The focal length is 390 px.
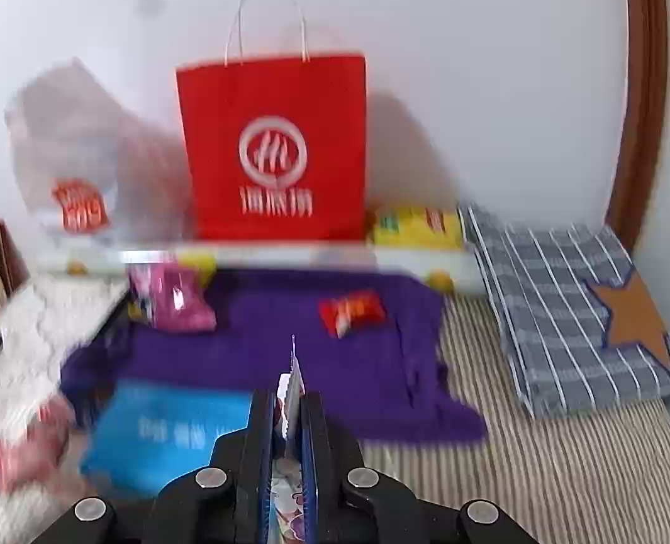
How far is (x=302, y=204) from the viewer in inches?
18.99

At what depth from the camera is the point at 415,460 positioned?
0.28 metres

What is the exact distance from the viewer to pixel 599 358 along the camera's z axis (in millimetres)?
344

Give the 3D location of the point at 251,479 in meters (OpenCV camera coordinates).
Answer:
(-0.016, 0.041, 0.068)

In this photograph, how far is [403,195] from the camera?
0.60 m

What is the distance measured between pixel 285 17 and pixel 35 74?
47.0 cm

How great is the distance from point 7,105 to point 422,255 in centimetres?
56.5

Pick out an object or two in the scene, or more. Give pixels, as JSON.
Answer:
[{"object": "flat floral snack packet", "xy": [293, 524]}]

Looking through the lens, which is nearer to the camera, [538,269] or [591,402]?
[591,402]

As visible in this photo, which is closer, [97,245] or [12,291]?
[97,245]

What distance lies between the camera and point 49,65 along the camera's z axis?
0.48m

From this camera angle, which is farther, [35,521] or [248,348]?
[248,348]

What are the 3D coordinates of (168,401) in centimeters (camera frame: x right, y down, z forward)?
(-11.7, 9.2, 24.6)

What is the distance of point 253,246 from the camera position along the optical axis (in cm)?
47.2

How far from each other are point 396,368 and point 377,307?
0.242 ft

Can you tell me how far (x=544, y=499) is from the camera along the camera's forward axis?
24.0 cm

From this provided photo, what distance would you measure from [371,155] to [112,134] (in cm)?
36.9

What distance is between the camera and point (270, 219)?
1.630ft
